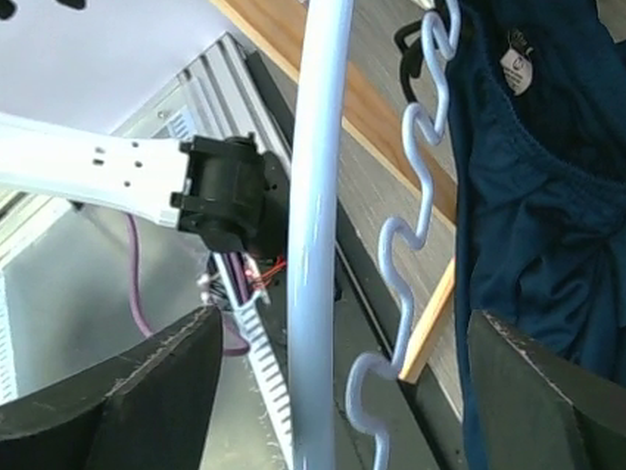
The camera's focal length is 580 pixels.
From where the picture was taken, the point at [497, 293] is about 16 inches away.
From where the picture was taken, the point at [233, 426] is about 22 inches away.
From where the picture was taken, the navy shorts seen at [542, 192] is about 15 inches away.
